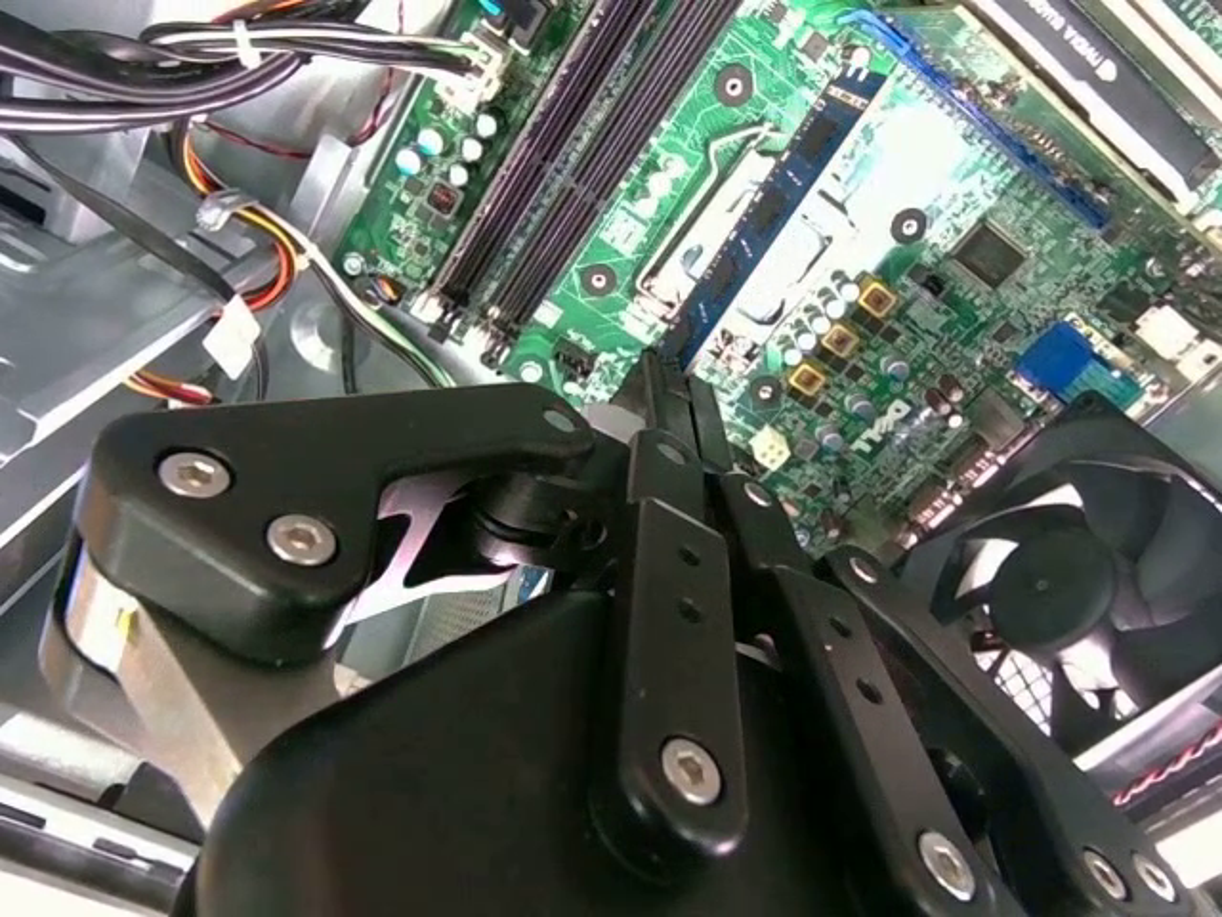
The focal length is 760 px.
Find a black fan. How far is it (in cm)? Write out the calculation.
Location: (1104, 587)
Edge pixels: (1019, 650), (1198, 484)
Size in the image = √((1198 − 1019)² + (650 − 484)²) = 244 px
Real size ≈ 6.1 cm
Distance from the camera = focal length × real size ÷ size in the image = 760 × 6.1 ÷ 244 = 19.0 cm
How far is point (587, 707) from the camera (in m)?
0.074
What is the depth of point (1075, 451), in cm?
22.3
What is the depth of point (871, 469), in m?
0.302
